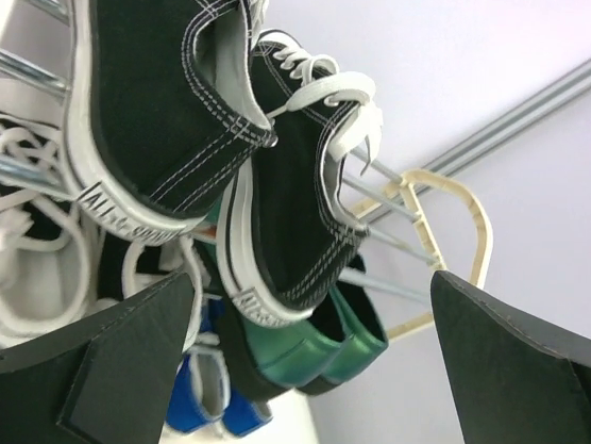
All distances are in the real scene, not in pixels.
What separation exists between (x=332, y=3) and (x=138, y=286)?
371mm

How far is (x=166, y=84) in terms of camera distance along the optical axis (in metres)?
0.16

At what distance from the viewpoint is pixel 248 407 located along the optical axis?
0.50 metres

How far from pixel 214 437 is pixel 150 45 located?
0.52 metres

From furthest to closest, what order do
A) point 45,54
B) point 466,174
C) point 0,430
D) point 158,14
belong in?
point 466,174
point 45,54
point 158,14
point 0,430

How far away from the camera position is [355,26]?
487 mm

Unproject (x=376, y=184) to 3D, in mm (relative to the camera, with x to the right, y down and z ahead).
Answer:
(116, -53, 590)

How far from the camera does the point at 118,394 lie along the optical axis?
9.5cm

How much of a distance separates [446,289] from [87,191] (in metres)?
0.13

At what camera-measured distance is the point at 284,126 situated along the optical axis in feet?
0.74

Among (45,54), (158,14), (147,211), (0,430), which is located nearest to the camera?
(0,430)

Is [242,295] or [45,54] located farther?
[45,54]

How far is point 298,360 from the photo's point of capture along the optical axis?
0.35 meters

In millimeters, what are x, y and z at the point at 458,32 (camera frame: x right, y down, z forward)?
(202, -235, 509)

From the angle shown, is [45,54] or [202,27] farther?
[45,54]

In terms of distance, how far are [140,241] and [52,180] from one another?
0.140 ft

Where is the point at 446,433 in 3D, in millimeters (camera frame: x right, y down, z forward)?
(226, 315, 602)

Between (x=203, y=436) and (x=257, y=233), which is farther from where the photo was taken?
(x=203, y=436)

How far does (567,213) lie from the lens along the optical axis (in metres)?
0.56

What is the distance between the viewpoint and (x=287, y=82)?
254 mm

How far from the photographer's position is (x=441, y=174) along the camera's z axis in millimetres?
670

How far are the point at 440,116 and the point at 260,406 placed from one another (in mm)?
474

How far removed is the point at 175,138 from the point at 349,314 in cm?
29.5
